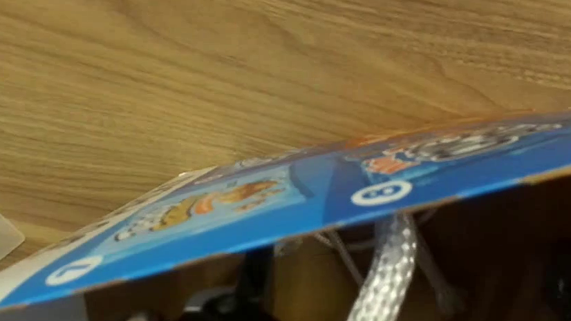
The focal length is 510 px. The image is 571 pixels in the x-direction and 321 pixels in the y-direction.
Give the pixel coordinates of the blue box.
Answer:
[258,227]

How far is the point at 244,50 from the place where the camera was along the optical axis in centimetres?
31.5

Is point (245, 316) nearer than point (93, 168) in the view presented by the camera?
Yes

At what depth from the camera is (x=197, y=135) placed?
341 mm

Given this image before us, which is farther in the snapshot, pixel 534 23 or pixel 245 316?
pixel 534 23

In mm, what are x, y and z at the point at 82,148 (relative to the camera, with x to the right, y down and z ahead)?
(-137, -8, 353)

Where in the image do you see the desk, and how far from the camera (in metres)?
[217, 50], 0.317 metres

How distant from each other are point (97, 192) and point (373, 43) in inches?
8.51

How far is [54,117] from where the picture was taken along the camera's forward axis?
34.5cm

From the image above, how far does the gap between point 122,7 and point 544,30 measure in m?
0.25

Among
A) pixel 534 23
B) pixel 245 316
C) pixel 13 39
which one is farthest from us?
pixel 13 39

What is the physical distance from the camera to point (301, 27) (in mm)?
306

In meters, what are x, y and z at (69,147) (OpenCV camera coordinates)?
(-0.146, -0.009, 0.354)

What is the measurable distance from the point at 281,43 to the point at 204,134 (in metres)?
0.08

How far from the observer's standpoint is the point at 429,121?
32.0 cm

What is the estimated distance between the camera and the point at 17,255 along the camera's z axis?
39.5cm

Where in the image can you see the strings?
[384,286]

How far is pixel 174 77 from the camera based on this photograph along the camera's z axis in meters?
0.33

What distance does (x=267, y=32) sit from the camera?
1.014ft

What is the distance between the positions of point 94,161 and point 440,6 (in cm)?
24.6
